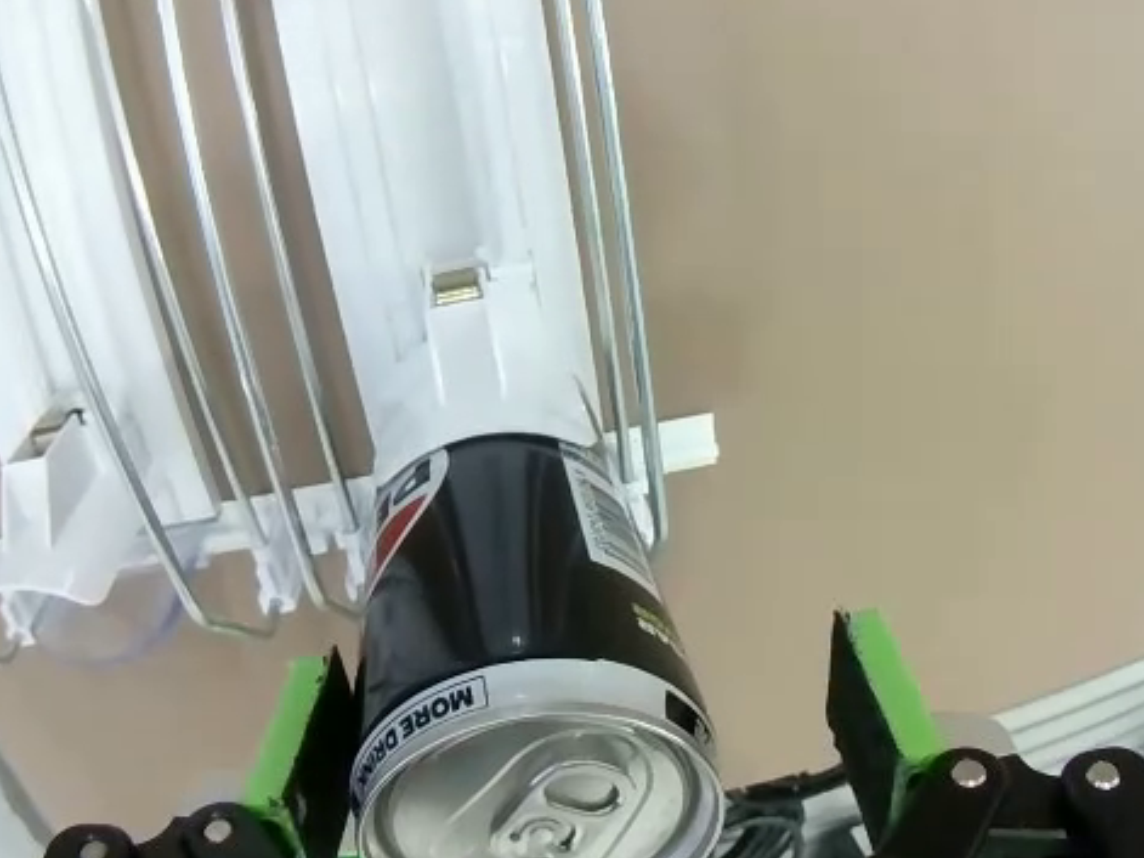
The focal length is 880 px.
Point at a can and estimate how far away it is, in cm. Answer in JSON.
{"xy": [537, 791], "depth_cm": 11.6}
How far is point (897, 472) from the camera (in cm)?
28.2
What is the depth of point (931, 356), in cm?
26.5
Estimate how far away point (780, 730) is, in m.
0.326
